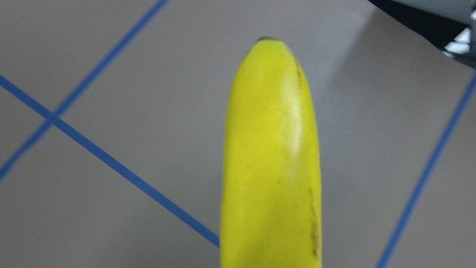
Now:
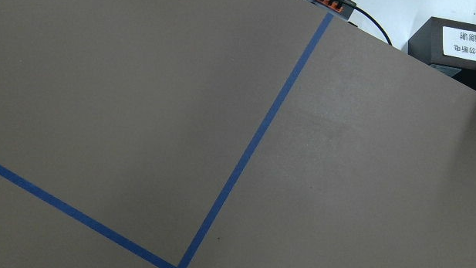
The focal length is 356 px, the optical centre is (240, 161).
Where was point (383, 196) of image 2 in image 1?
hidden
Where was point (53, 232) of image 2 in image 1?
out of view
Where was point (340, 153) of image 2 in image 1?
hidden
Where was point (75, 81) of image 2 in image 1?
out of view
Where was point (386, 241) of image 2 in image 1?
hidden
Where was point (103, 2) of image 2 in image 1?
out of view
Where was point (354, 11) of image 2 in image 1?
out of view
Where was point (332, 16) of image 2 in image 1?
out of view
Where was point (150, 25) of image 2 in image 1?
out of view
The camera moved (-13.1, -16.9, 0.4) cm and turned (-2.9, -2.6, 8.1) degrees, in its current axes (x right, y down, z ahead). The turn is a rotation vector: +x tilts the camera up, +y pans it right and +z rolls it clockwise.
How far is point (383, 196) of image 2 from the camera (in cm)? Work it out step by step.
Same point in image 1: hidden, so can't triangulate
Depth ≈ 44.6 cm
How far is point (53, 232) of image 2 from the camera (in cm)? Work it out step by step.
Same point in image 1: out of view, so can't triangulate
Depth ≈ 40.8 cm
